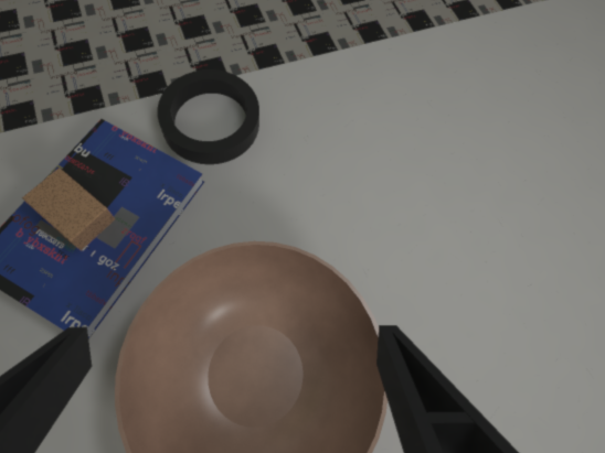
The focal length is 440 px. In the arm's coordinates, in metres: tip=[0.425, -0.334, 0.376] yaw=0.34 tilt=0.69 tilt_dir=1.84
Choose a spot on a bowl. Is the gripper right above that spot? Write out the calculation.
Bowl: pixel (251, 376)
Where the gripper would land if lowered vertically: (250, 384)
Error right in the image: about 0.001 m
Error up in the image: about 0.006 m
Image right, in the arm's axes = (cos(yaw), sin(yaw)) = (cos(0.34), sin(0.34)) = (0.943, 0.333)
Image up, in the arm's axes = (-sin(yaw), cos(yaw)) = (-0.333, 0.943)
Move = error right * image right + error up * image up = 0.001 * (0.943, 0.333) + 0.006 * (-0.333, 0.943) = (-0.001, 0.006) m
Target = tip + move = (0.425, -0.334) + (-0.001, 0.006) = (0.424, -0.328) m
Distance to move = sqrt((-0.001)^2 + 0.006^2) = 0.006 m
Lined up (within 0.02 m)? 0.006 < 0.02, so yes
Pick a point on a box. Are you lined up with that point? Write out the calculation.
Box: pixel (70, 208)
Where the gripper would land if lowered vertically: (250, 384)
Error right in the image: about -0.156 m
Error up in the image: about 0.136 m
Image right, in the arm's axes = (cos(yaw), sin(yaw)) = (cos(0.34), sin(0.34)) = (0.943, 0.333)
Image up, in the arm's axes = (-sin(yaw), cos(yaw)) = (-0.333, 0.943)
Move = error right * image right + error up * image up = -0.156 * (0.943, 0.333) + 0.136 * (-0.333, 0.943) = (-0.192, 0.076) m
Target = tip + move = (0.425, -0.334) + (-0.192, 0.076) = (0.233, -0.258) m
Distance to move = sqrt((-0.192)^2 + 0.076^2) = 0.206 m
Lined up (within 0.02 m)? 0.206 >= 0.02, so no
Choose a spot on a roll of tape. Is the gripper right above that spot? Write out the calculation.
Roll of tape: pixel (202, 87)
Where the gripper would land if lowered vertically: (250, 384)
Error right in the image: about -0.063 m
Error up in the image: about 0.294 m
Image right, in the arm's axes = (cos(yaw), sin(yaw)) = (cos(0.34), sin(0.34)) = (0.943, 0.333)
Image up, in the arm's axes = (-sin(yaw), cos(yaw)) = (-0.333, 0.943)
Move = error right * image right + error up * image up = -0.063 * (0.943, 0.333) + 0.294 * (-0.333, 0.943) = (-0.157, 0.256) m
Target = tip + move = (0.425, -0.334) + (-0.157, 0.256) = (0.268, -0.078) m
Distance to move = sqrt((-0.157)^2 + 0.256^2) = 0.300 m
Lined up (within 0.02 m)? 0.300 >= 0.02, so no
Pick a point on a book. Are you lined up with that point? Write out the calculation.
Book: pixel (109, 258)
Where the gripper would land if lowered vertically: (250, 384)
Error right in the image: about -0.125 m
Error up in the image: about 0.100 m
Image right, in the arm's axes = (cos(yaw), sin(yaw)) = (cos(0.34), sin(0.34)) = (0.943, 0.333)
Image up, in the arm's axes = (-sin(yaw), cos(yaw)) = (-0.333, 0.943)
Move = error right * image right + error up * image up = -0.125 * (0.943, 0.333) + 0.100 * (-0.333, 0.943) = (-0.151, 0.053) m
Target = tip + move = (0.425, -0.334) + (-0.151, 0.053) = (0.274, -0.281) m
Distance to move = sqrt((-0.151)^2 + 0.053^2) = 0.160 m
Lined up (within 0.02 m)? 0.160 >= 0.02, so no
